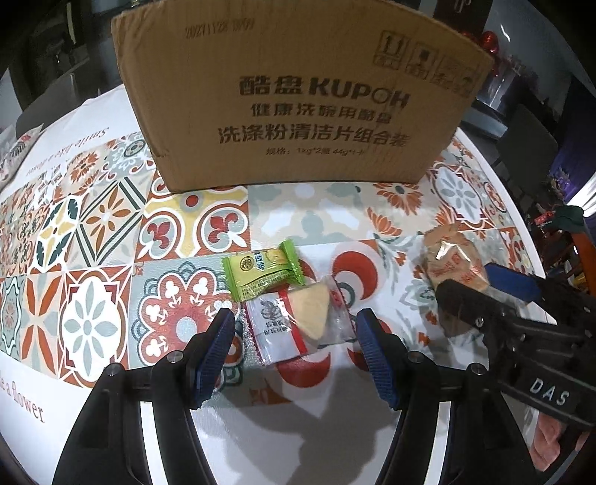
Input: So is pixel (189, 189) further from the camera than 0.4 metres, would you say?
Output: No
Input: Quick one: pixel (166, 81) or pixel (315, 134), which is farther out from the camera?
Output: The more distant is pixel (315, 134).
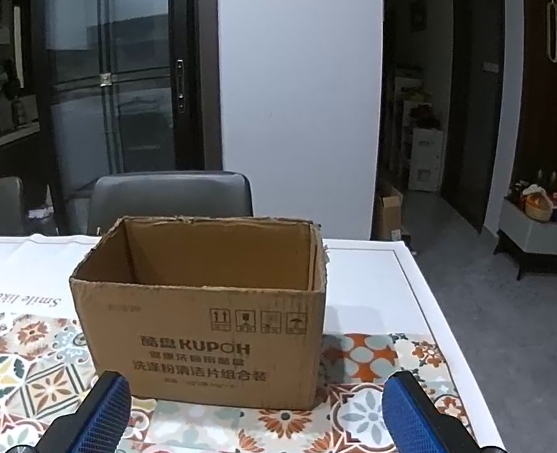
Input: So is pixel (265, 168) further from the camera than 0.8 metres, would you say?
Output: Yes
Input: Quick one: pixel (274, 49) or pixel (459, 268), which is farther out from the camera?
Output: The more distant is pixel (459, 268).
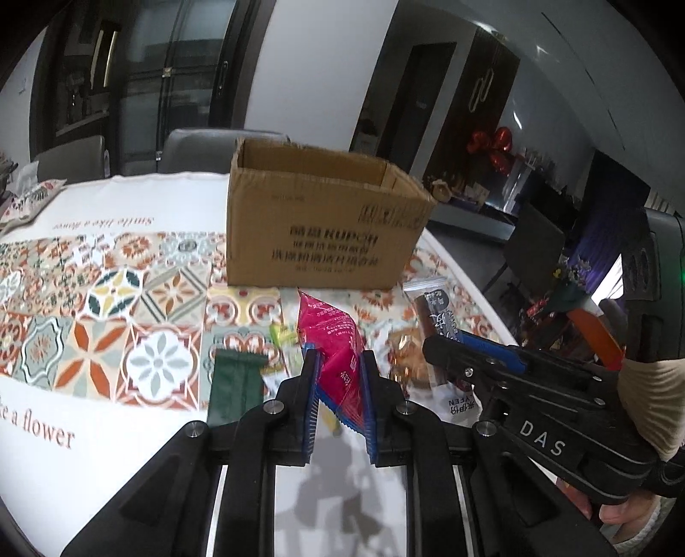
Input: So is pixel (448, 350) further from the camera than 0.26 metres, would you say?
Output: No
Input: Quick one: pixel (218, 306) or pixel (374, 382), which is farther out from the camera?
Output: The more distant is pixel (218, 306).
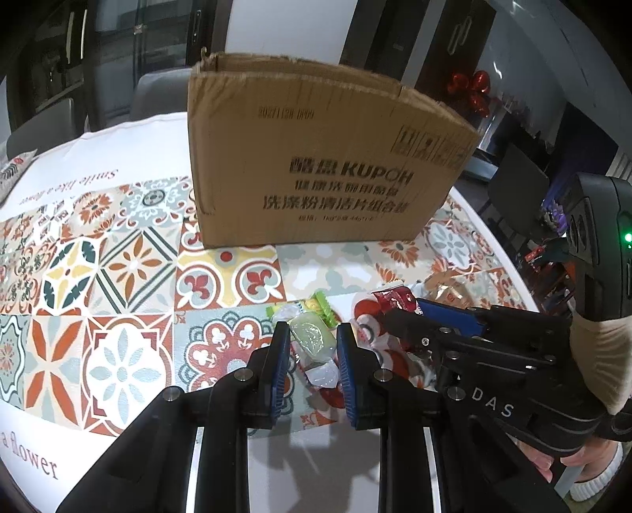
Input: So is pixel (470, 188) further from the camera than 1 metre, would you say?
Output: Yes
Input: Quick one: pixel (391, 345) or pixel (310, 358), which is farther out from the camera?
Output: The more distant is pixel (391, 345).
